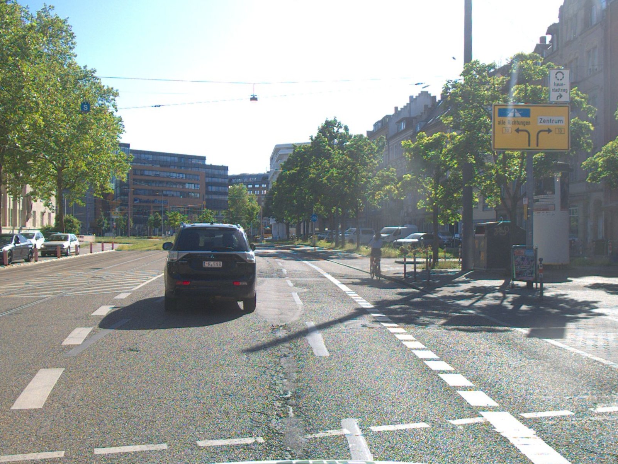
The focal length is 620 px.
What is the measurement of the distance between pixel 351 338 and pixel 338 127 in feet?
164

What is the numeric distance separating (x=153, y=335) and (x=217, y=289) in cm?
189

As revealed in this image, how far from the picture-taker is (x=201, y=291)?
35.8 ft

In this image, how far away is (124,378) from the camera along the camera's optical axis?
6.64 metres

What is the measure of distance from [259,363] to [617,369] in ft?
13.6

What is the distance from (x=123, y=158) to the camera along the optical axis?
2580 inches

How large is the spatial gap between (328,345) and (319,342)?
200 millimetres

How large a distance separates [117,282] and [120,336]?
10.9 m

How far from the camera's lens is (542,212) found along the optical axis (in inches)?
988

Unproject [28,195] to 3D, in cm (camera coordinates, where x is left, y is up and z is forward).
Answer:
(3535, 431, 7756)

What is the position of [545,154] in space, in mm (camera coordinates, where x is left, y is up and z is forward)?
(-7452, 2328, 19828)

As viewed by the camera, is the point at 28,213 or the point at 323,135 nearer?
the point at 323,135

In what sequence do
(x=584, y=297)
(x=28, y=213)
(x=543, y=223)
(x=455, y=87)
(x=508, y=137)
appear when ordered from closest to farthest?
(x=584, y=297) < (x=508, y=137) < (x=455, y=87) < (x=543, y=223) < (x=28, y=213)

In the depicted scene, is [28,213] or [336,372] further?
[28,213]

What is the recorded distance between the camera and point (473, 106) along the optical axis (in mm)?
20815

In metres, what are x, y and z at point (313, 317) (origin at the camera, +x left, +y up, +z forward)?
(-0.07, -1.52, 11.69)

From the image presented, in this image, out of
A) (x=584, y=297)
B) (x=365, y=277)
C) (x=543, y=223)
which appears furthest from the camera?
(x=543, y=223)

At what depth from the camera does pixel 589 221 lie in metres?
47.1

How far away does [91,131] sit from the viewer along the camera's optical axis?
145 feet

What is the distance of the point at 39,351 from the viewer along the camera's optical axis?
7.92 meters

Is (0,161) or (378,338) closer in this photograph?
(378,338)

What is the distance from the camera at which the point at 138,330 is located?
969cm

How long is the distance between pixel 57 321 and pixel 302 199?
216 ft
